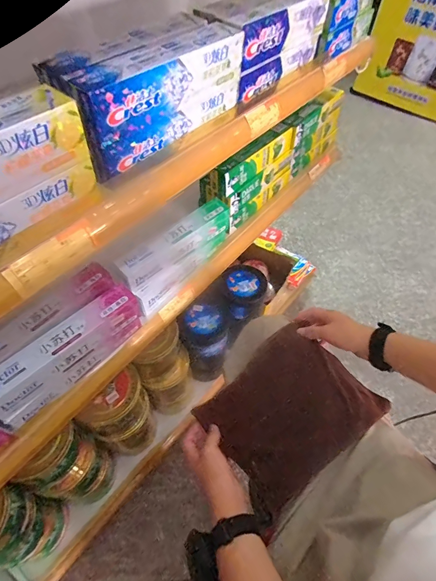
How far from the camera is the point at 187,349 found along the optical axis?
2.789 ft

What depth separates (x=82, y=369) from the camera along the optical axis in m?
0.52

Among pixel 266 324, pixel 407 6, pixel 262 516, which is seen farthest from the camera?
pixel 407 6

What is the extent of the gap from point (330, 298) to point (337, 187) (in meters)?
0.78

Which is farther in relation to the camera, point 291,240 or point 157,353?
point 291,240

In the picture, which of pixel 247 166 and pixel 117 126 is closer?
pixel 117 126

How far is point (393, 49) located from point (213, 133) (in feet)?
7.76

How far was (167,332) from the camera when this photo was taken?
0.74 metres

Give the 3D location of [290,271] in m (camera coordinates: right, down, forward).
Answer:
(0.257, -0.069, 1.186)

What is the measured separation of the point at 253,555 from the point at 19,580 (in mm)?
649

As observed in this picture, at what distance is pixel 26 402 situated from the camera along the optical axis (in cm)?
45.8

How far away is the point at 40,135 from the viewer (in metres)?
0.28

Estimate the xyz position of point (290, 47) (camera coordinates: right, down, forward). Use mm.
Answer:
(114, -382, 526)

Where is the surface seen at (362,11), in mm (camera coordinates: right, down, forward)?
(289, -556, 667)

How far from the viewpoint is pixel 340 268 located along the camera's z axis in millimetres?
1450

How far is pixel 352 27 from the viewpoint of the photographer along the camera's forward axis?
0.65 metres

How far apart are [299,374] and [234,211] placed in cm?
34.9

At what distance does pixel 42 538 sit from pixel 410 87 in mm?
2874

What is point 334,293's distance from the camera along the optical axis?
135.3cm

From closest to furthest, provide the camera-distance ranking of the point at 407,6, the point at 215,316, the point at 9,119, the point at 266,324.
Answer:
1. the point at 9,119
2. the point at 266,324
3. the point at 215,316
4. the point at 407,6

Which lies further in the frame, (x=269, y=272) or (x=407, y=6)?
(x=407, y=6)

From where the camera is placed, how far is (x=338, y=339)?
550 millimetres

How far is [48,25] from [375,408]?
2.630 ft
